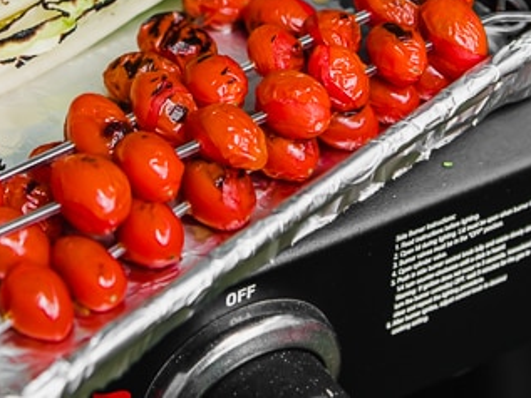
Judging by the image, how wide do you think the cherry tomato located at 91,193 is? Answer: 2.6cm
